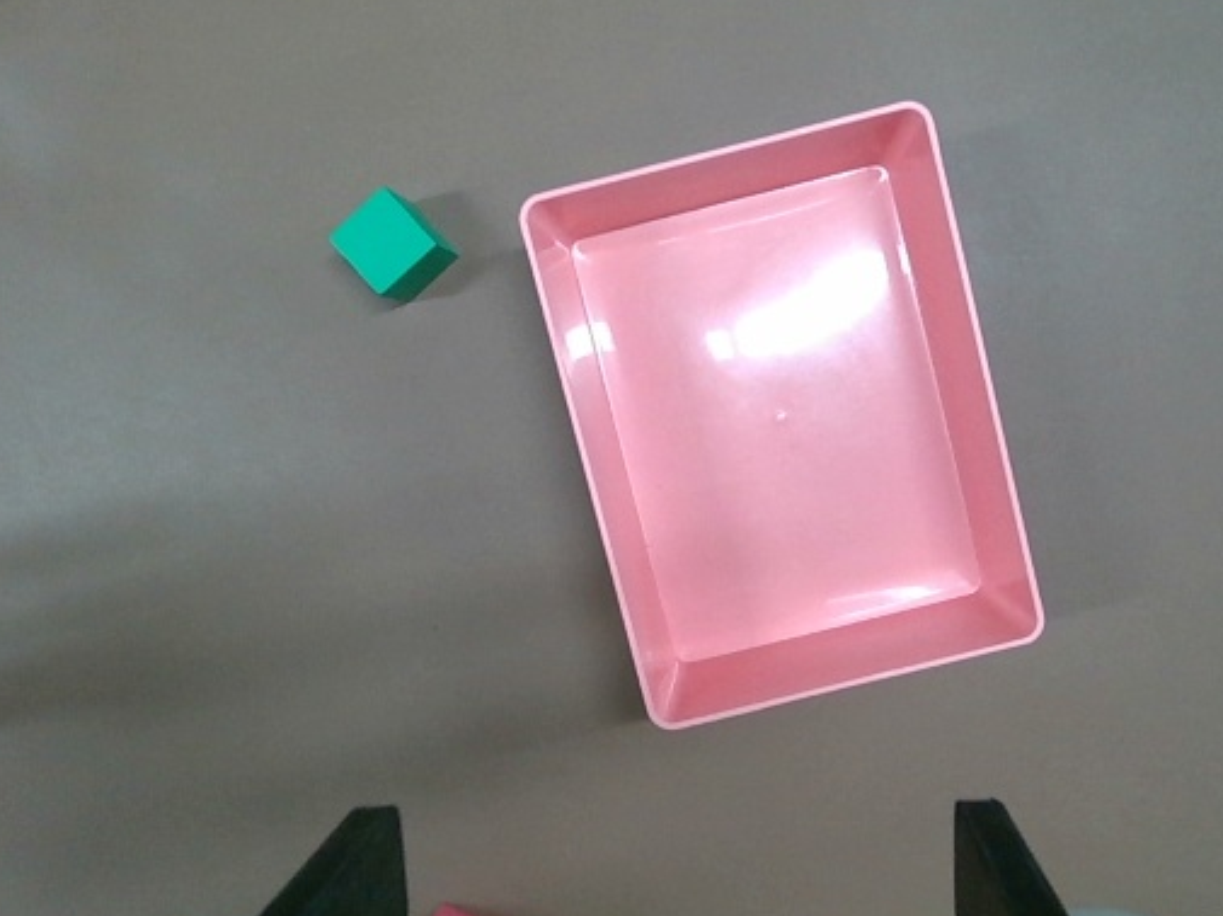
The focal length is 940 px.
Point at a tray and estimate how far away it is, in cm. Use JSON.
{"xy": [1006, 548], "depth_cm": 57.9}
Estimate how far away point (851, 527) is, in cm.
64.2
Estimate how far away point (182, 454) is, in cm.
63.9
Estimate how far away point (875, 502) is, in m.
0.640
